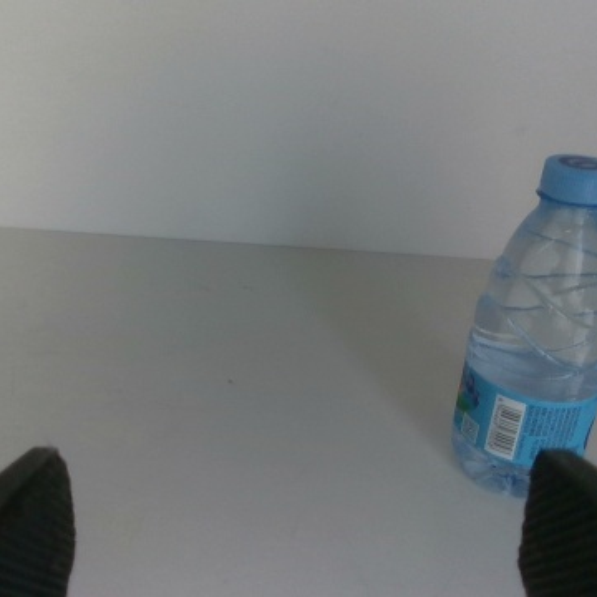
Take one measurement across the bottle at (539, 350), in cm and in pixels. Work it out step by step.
Physical span ≈ 16.4 cm
Edge pixels: (504, 493), (588, 157)
Span in pixels = sqrt((588 - 504)^2 + (493 - 157)^2) = 346 px
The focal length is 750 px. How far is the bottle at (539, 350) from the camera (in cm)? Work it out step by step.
Distance = focal length * physical span / span in pixels = 750 * 16.4 / 346 = 35.5 cm
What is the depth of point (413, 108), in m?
0.59
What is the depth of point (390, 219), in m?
0.64
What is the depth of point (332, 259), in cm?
63.6
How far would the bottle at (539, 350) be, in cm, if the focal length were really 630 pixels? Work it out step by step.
Distance = focal length * physical span / span in pixels = 630 * 16.4 / 346 = 29.9 cm
